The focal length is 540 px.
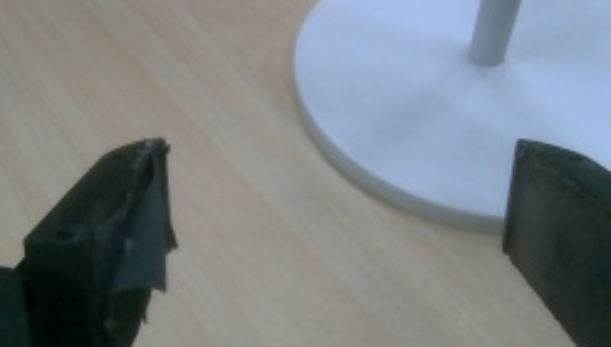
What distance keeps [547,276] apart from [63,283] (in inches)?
2.98

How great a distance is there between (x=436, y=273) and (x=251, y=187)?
0.092 m

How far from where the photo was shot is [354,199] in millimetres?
250

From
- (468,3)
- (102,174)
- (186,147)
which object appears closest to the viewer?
(102,174)

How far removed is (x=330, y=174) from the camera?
0.848 ft

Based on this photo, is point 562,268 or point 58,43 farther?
point 58,43

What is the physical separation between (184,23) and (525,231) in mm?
281

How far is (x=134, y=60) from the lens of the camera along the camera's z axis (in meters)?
0.313

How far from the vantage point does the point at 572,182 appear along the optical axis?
8.5 cm

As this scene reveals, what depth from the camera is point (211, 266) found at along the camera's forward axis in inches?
9.15

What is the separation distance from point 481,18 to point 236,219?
0.154m

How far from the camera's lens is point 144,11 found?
343 millimetres

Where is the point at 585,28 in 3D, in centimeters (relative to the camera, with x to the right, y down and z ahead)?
(15.4, -8.0, 29.5)

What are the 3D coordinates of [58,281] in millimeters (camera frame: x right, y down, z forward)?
(-31, 13, 67)

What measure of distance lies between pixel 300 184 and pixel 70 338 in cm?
18.9

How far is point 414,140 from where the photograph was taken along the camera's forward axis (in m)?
0.253

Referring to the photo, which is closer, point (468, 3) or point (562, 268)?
point (562, 268)

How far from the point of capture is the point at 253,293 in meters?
0.225

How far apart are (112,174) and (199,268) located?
15.4cm

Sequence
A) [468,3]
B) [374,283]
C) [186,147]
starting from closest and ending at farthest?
[374,283] → [186,147] → [468,3]

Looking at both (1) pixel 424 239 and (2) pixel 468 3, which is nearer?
(1) pixel 424 239

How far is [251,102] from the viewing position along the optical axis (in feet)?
0.947

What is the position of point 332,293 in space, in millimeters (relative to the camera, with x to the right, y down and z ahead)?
(11, 49, 224)
